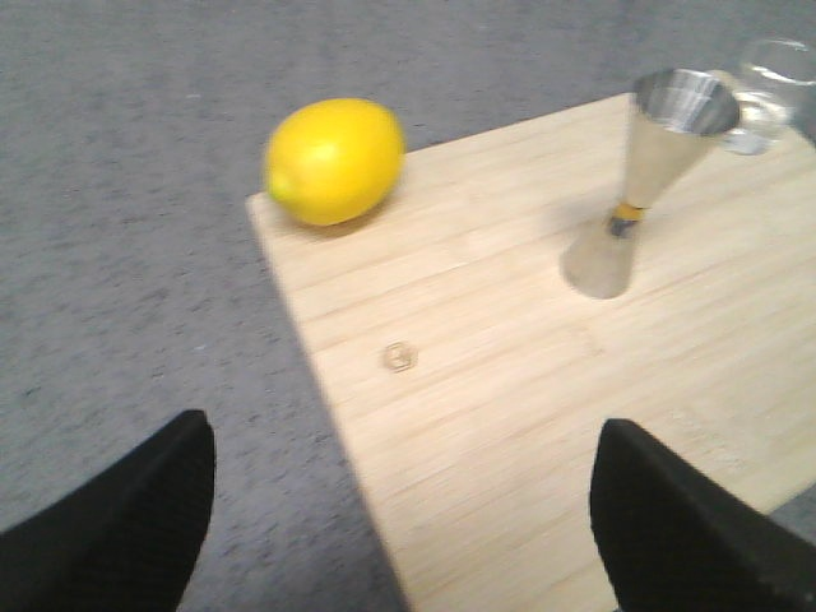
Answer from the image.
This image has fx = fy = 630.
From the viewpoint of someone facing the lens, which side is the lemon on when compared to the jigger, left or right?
Right.
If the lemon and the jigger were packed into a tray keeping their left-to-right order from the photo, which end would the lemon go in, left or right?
Left.
